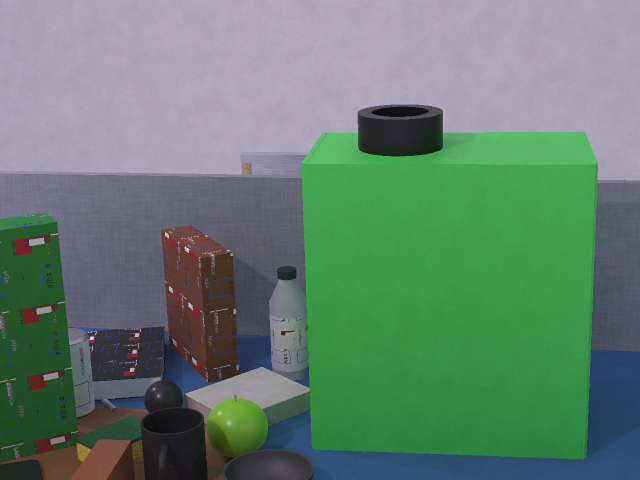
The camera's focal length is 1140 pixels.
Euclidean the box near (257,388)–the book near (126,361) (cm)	24
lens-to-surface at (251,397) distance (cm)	166
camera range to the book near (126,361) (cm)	180
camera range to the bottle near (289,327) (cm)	176
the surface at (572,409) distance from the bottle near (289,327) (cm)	47
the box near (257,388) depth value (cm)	169
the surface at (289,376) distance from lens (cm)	179
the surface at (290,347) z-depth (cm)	177
